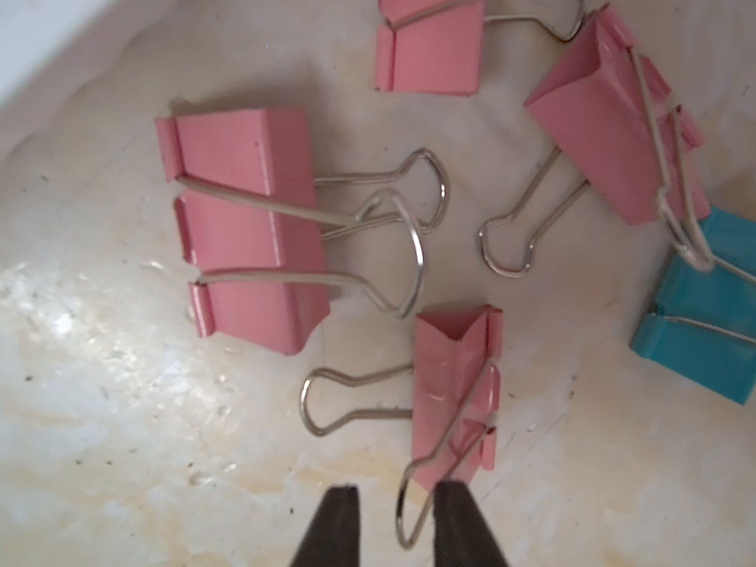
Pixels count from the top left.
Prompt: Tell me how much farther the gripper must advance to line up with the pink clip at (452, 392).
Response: Roughly 3.6 centimetres.

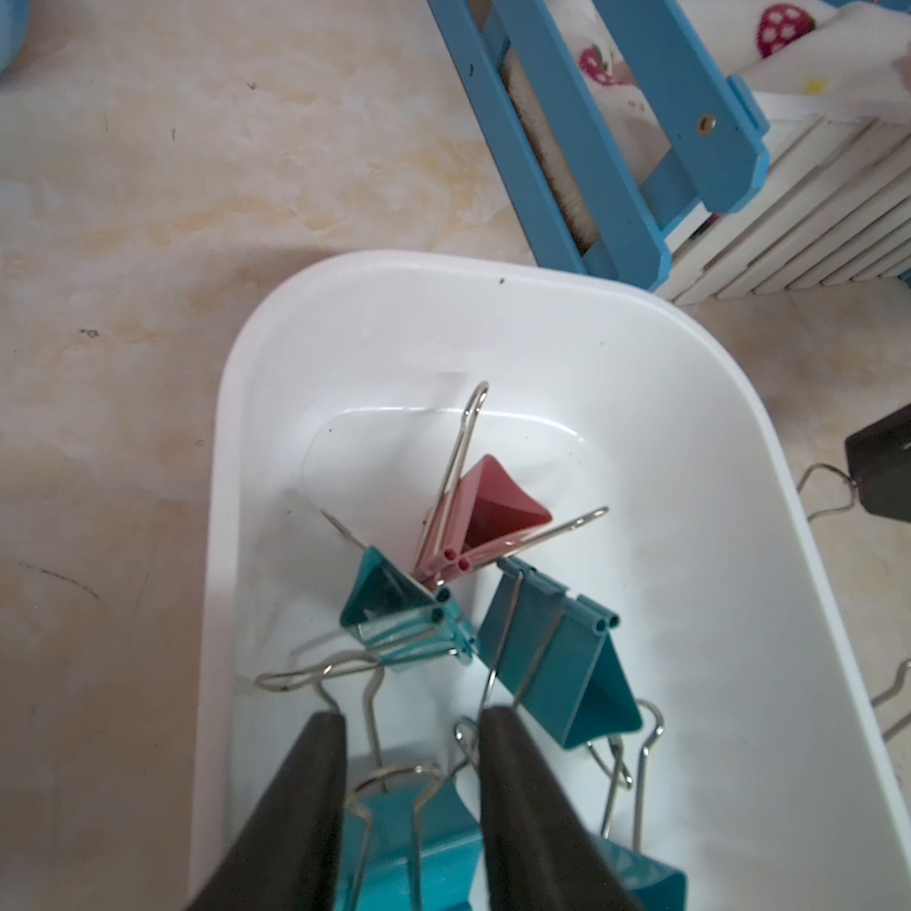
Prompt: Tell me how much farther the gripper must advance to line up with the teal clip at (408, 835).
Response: Roughly 1.1 centimetres.

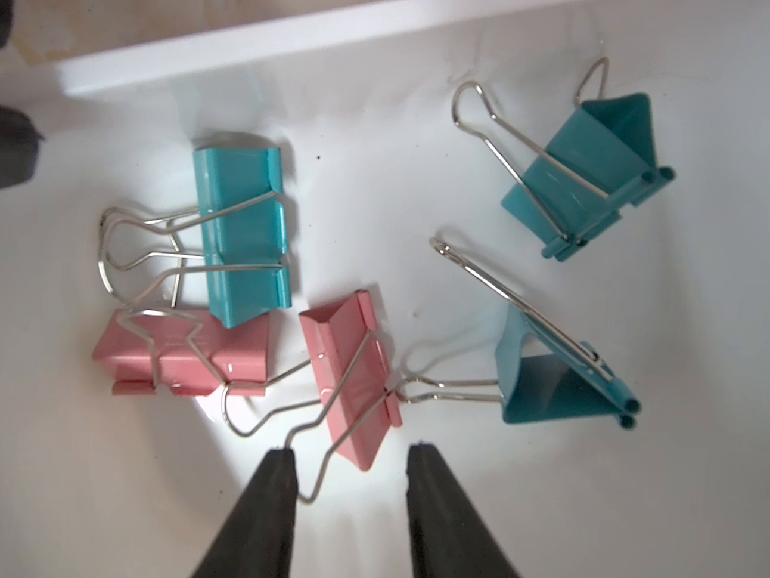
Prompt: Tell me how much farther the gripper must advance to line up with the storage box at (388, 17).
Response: Roughly 2.7 centimetres.

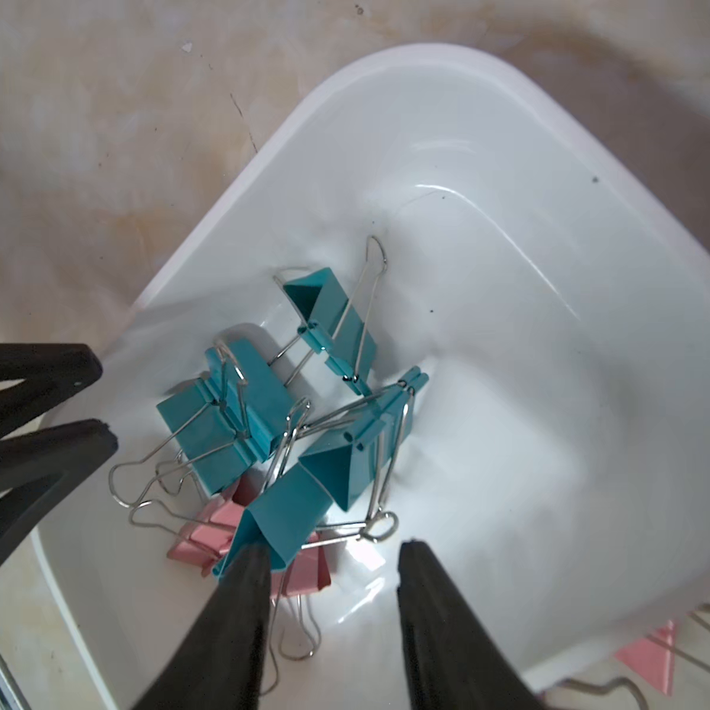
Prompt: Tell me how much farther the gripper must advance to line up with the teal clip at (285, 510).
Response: Roughly 5.0 centimetres.

